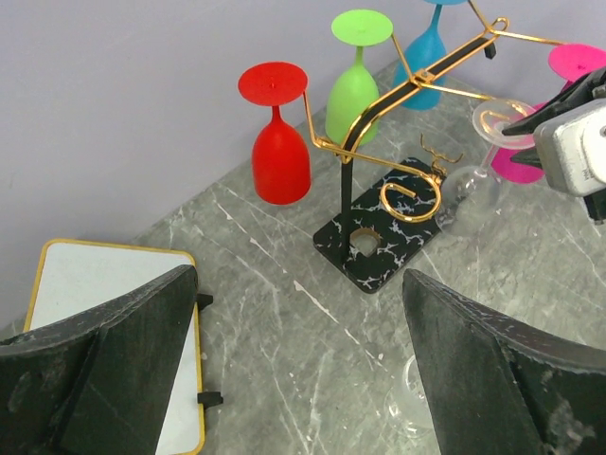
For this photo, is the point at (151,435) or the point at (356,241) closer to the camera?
That's the point at (151,435).
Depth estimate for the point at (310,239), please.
643 mm from the camera.
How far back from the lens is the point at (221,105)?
Somewhere near 638 mm.
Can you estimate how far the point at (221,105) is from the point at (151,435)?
Just about 606 mm.
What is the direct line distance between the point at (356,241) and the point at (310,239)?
That's roughly 80 mm.
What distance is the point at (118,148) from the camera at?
Maybe 557 mm.
